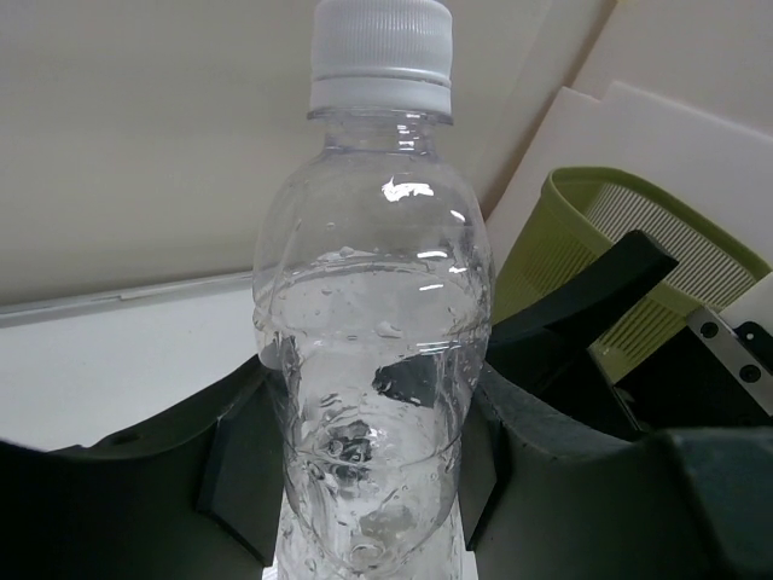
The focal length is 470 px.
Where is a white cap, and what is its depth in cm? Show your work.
Location: (382, 53)
Edge pixels: (312, 54), (452, 58)
Apparent size = sqrt((452 - 312)^2 + (58 - 54)^2) = 140 px
Physical size ≈ 3.0 cm
Depth = focal length * physical size / apparent size = 470 * 3.0 / 140 = 10.1 cm
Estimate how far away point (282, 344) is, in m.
0.098
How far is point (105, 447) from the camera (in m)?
0.067
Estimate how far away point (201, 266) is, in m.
0.661
